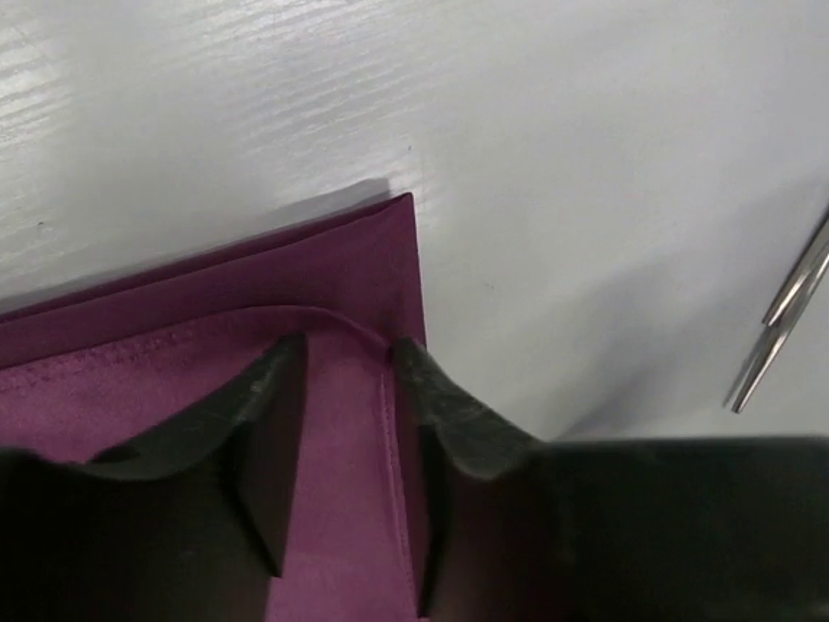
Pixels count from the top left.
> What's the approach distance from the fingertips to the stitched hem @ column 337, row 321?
2.0 cm
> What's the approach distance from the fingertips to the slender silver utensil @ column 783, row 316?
8.1 cm
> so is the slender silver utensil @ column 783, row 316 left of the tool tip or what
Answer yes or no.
No
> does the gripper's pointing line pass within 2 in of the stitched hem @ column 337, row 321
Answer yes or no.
Yes
